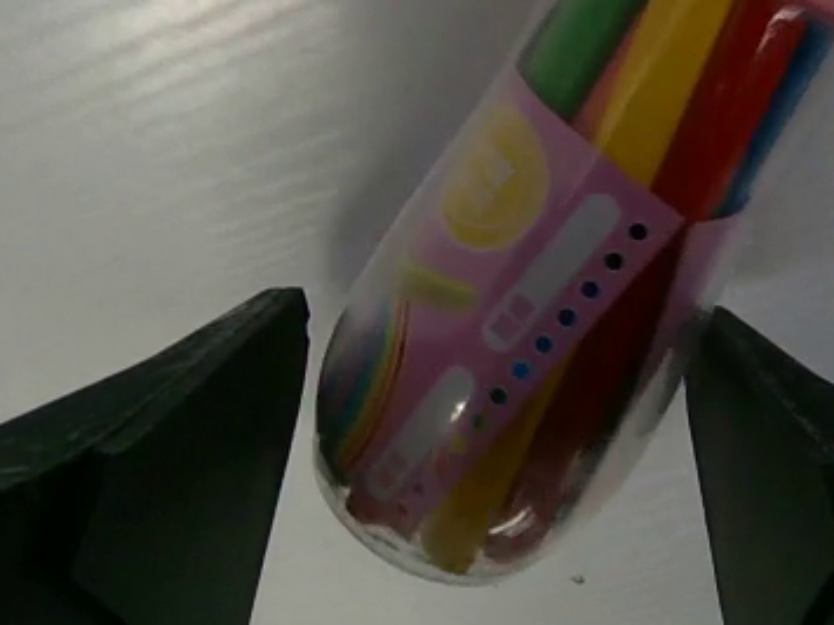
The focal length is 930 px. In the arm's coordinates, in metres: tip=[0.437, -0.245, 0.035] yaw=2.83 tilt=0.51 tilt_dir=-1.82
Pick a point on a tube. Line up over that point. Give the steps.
Tube: at (548, 280)
Spot straight below the gripper: (488, 318)
Error right in the picture ≈ 0.010 m
Error up in the picture ≈ 0.022 m
Picture right, in the arm's axes = (cos(yaw), sin(yaw)) = (cos(2.83), sin(2.83)) = (-0.952, 0.307)
Picture up, in the arm's axes = (-sin(yaw), cos(yaw)) = (-0.307, -0.952)
Move = error right * picture right + error up * picture up = 0.010 * (-0.952, 0.307) + 0.022 * (-0.307, -0.952) = (-0.016, -0.018) m
New position = tip + move = (0.437, -0.245) + (-0.016, -0.018) = (0.421, -0.263) m
Length of the move = sqrt((-0.016)^2 + (-0.018)^2) = 0.024 m
Already lined up (within 0.02 m)? 0.024 >= 0.02, so no
